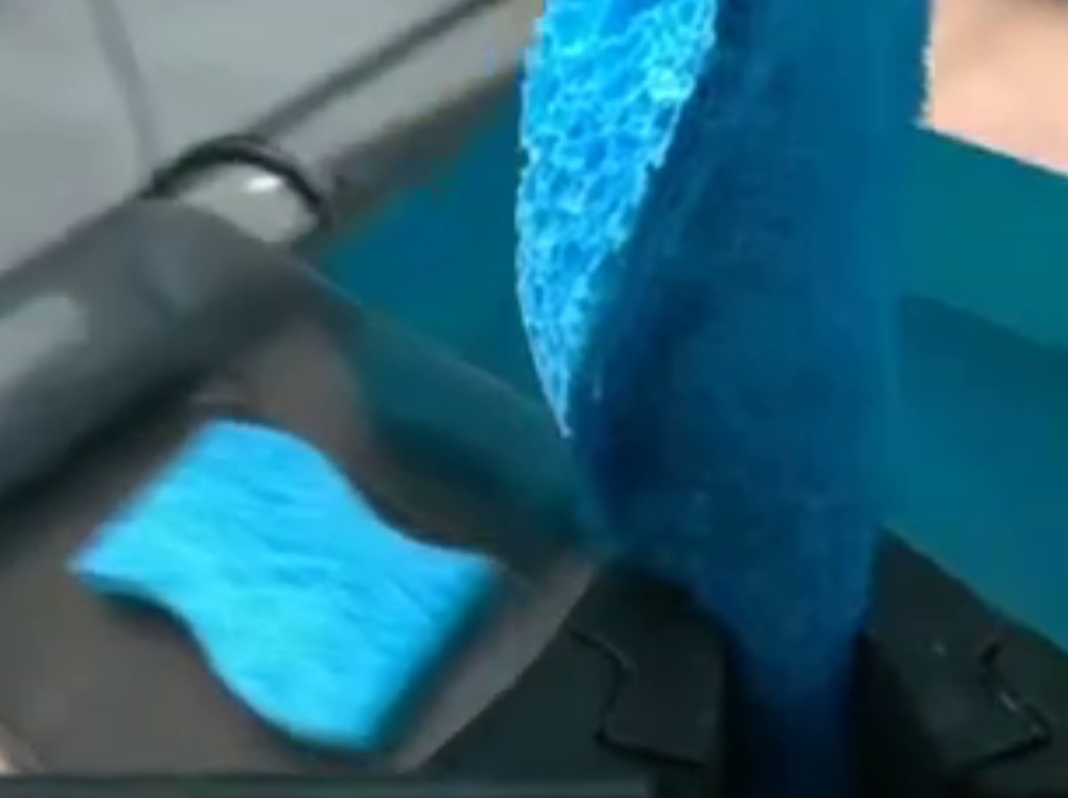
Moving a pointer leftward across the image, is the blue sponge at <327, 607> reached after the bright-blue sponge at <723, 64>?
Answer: yes
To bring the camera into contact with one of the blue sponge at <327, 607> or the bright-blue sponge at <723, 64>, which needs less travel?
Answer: the bright-blue sponge
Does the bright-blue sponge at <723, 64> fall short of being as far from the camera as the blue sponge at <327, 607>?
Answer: yes
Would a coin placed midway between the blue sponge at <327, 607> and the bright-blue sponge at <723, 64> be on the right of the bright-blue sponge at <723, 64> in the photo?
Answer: no
